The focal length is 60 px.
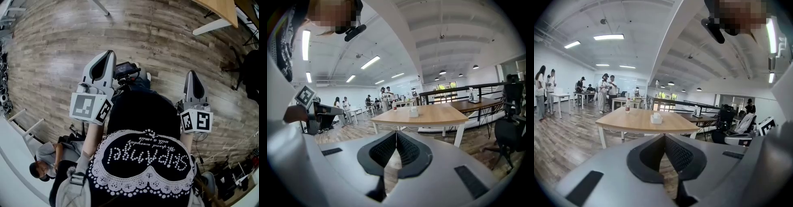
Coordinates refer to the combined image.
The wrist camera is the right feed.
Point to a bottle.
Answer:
(627, 105)

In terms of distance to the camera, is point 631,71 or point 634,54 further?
point 631,71

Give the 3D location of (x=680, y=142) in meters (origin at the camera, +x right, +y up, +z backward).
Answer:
(0.022, -0.050, -0.075)

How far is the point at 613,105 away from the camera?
190.3 cm

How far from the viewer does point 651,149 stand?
2.88 inches

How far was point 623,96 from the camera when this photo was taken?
341.5cm

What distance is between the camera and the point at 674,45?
2.500 metres

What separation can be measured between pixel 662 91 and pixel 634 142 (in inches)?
231.89

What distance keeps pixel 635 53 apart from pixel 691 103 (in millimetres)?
4397

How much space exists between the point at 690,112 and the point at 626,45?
4511 mm

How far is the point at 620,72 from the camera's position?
4.604 meters

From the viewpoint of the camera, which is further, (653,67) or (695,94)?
(695,94)

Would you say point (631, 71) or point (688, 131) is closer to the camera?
point (688, 131)

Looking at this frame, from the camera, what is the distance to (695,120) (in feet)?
3.459

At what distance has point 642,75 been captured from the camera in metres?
5.169

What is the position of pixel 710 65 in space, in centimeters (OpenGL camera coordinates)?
(301.3, 246.2, -323.4)

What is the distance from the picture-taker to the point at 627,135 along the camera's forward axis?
1.431 m

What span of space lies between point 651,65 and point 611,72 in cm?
349.1
